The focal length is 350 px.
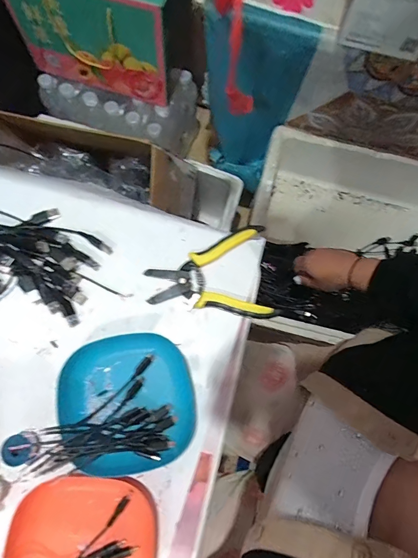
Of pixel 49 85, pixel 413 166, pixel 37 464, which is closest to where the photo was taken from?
pixel 37 464

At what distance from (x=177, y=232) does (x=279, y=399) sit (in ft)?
0.835

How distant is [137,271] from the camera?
434 mm

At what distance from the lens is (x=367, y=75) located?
55.7cm

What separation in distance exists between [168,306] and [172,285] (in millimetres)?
26

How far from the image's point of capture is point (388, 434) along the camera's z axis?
247mm

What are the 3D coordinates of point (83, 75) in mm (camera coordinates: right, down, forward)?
(-290, -470, 802)

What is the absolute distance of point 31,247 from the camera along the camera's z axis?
0.421 metres

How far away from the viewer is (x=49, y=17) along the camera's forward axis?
2.218 ft

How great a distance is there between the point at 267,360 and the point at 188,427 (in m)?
0.144

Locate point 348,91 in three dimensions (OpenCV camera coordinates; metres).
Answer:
(0.241, -0.324, 0.600)

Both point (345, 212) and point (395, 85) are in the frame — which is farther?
point (345, 212)

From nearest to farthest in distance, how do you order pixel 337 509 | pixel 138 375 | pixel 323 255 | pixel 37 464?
1. pixel 337 509
2. pixel 37 464
3. pixel 138 375
4. pixel 323 255

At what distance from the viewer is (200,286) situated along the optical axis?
430 mm

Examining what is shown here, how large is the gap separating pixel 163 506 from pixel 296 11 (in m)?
0.685

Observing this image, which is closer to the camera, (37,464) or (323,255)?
(37,464)

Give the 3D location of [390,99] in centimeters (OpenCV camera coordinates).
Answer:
(31.3, -30.8, 59.7)

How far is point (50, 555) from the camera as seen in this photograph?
0.351 m

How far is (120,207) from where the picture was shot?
45.8 cm

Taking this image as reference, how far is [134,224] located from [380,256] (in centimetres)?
63.0

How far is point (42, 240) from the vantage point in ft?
1.394

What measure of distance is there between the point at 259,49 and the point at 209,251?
0.389m

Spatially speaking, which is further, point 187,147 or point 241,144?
point 187,147
